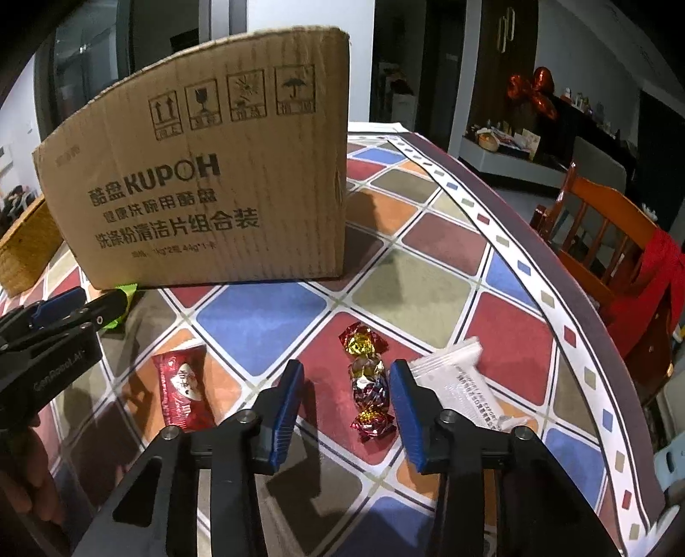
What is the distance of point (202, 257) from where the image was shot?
0.151 metres

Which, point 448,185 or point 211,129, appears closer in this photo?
point 211,129

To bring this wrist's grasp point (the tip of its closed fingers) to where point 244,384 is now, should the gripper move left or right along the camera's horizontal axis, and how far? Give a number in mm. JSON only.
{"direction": "left", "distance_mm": 56}

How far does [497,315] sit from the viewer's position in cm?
16.1

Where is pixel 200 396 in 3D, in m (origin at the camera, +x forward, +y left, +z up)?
(0.113, 0.075, -0.052)

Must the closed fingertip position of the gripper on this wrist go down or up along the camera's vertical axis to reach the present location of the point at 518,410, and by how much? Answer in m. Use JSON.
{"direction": "down", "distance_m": 0.029}

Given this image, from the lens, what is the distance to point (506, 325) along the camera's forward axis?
156 millimetres

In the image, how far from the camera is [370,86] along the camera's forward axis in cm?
100.5

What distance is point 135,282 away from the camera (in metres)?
0.161

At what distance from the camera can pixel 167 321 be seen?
153 millimetres

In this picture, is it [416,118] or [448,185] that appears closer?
[448,185]

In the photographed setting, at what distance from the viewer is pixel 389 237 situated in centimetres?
21.4

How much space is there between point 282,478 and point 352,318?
98 millimetres

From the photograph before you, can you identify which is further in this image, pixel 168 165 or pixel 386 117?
pixel 386 117

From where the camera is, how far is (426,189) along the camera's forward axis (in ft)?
0.921

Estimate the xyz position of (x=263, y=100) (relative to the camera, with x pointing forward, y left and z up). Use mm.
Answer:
(86, 36, 83)

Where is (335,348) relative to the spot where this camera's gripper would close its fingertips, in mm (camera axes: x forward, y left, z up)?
(16, 7, 7)

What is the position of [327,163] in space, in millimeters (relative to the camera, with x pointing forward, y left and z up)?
(114, 9, 62)

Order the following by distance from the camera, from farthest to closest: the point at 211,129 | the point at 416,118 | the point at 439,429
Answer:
the point at 416,118
the point at 211,129
the point at 439,429

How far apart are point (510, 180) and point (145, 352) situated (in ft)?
8.870

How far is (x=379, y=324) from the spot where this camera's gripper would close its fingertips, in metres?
0.038

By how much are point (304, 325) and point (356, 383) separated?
55 millimetres

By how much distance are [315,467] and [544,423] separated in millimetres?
130

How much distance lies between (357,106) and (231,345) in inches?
53.78

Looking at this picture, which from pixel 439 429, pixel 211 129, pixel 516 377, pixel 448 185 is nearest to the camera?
pixel 439 429

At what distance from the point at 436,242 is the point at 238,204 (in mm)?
159

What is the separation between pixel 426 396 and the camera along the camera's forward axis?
86mm
